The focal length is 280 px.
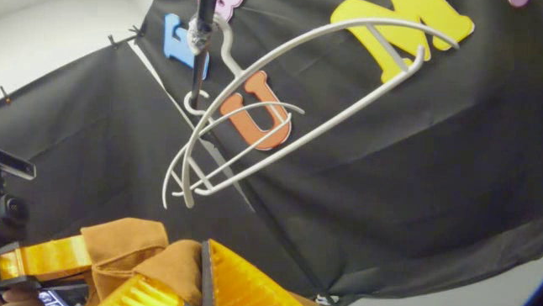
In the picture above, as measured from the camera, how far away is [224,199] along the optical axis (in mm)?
1012

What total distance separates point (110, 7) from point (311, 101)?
1982 millimetres

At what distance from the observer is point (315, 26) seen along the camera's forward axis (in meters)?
0.727

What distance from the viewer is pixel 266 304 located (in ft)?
0.280

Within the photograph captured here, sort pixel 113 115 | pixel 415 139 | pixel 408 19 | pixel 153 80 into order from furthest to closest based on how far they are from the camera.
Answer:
pixel 153 80 → pixel 113 115 → pixel 415 139 → pixel 408 19

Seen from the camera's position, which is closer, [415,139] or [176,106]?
[415,139]

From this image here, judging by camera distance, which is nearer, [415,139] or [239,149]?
[415,139]

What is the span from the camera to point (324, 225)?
1.081 meters

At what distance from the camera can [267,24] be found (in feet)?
2.663

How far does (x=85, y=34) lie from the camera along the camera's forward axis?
148.4cm

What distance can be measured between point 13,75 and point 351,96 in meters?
2.124

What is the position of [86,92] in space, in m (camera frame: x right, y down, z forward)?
(-0.799, -0.301, 0.953)

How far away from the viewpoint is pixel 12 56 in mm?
1183

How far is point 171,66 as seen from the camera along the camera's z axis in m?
1.155

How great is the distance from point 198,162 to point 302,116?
51.2 centimetres

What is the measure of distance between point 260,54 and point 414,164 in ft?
2.160

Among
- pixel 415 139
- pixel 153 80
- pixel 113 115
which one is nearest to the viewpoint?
pixel 415 139

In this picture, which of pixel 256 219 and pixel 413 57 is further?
pixel 256 219

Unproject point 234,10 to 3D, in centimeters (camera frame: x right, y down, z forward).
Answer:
(-10.3, -58.1, 84.7)

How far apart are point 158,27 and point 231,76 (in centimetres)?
50.4

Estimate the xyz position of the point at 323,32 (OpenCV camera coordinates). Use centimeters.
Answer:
(5.3, -11.9, 21.9)

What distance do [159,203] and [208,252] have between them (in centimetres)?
101.7

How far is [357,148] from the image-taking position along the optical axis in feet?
2.810
